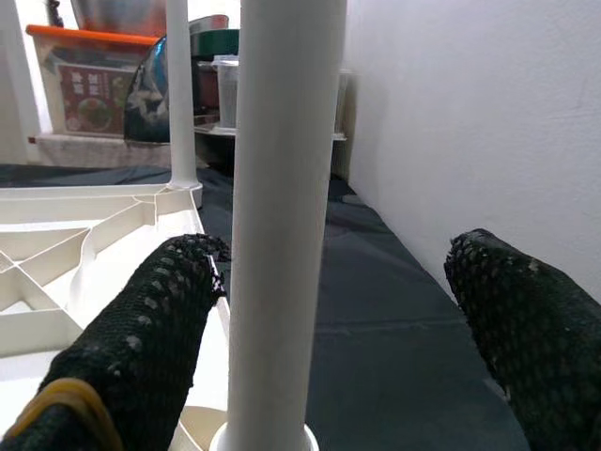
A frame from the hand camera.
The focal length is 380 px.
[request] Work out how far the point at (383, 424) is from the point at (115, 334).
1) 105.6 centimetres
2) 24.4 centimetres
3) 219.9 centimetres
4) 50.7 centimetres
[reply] 2
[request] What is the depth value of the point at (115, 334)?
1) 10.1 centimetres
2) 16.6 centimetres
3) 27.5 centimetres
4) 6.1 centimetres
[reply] 4
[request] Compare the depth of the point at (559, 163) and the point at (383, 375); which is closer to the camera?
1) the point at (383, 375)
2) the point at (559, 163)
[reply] 1
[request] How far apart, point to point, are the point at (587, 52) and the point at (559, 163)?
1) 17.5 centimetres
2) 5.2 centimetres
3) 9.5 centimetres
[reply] 3
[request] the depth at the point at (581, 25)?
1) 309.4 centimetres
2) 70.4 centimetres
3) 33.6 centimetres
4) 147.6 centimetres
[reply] 3
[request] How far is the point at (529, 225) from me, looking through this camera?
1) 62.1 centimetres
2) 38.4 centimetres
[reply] 2
